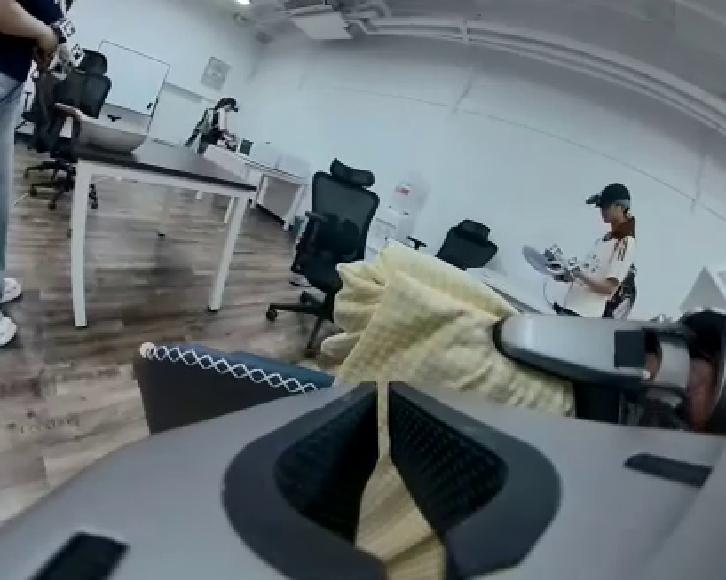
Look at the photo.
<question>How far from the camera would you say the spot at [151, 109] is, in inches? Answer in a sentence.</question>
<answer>In this image, the depth of the spot at [151, 109] is roughly 116.1 inches.</answer>
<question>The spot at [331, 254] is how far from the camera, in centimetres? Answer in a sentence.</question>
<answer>The depth of the spot at [331, 254] is 178.5 centimetres.</answer>
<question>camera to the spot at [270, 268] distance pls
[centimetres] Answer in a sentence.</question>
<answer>The camera sees the spot at [270, 268] at a depth of 224.4 centimetres.</answer>
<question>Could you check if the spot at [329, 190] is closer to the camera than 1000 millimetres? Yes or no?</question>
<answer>No.</answer>
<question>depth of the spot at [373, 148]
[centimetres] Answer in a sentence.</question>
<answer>The spot at [373, 148] lies at roughly 274.9 centimetres from the camera.</answer>
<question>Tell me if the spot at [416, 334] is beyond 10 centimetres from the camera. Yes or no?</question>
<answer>Yes.</answer>
